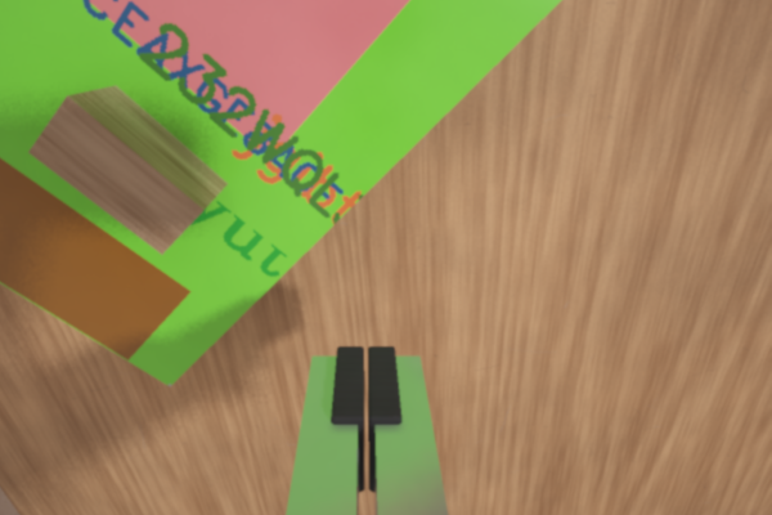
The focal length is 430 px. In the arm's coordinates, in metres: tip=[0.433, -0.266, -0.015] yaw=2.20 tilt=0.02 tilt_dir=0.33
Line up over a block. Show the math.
Block: pixel (128, 165)
Going straight down, the gripper lands at: (366, 255)
Gap right in the picture ≈ -0.056 m
Gap up in the picture ≈ 0.043 m
Picture right, in the arm's axes = (cos(yaw), sin(yaw)) = (cos(2.20), sin(2.20)) = (-0.589, 0.808)
Picture up, in the arm's axes = (-sin(yaw), cos(yaw)) = (-0.808, -0.589)
Move = gap right × picture right + gap up × picture up = -0.056 × (-0.589, 0.808) + 0.043 × (-0.808, -0.589) = (-0.002, -0.071) m
Goal = tip + move = (0.433, -0.266) + (-0.002, -0.071) = (0.431, -0.337) m
Length of the move = √((-0.002)² + (-0.071)²) = 0.071 m
Already lined up (within 0.02 m)? 0.071 ≥ 0.02, so no
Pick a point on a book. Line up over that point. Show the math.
Book: pixel (232, 83)
Going straight down, the gripper lands at: (366, 255)
Gap right in the picture ≈ -0.035 m
Gap up in the picture ≈ 0.059 m
Picture right, in the arm's axes = (cos(yaw), sin(yaw)) = (cos(2.20), sin(2.20)) = (-0.589, 0.808)
Picture up, in the arm's axes = (-sin(yaw), cos(yaw)) = (-0.808, -0.589)
Move = gap right × picture right + gap up × picture up = -0.035 × (-0.589, 0.808) + 0.059 × (-0.808, -0.589) = (-0.027, -0.063) m
Goal = tip + move = (0.433, -0.266) + (-0.027, -0.063) = (0.406, -0.329) m
Length of the move = √((-0.027)² + (-0.063)²) = 0.069 m
Already lined up (within 0.02 m)? 0.069 ≥ 0.02, so no
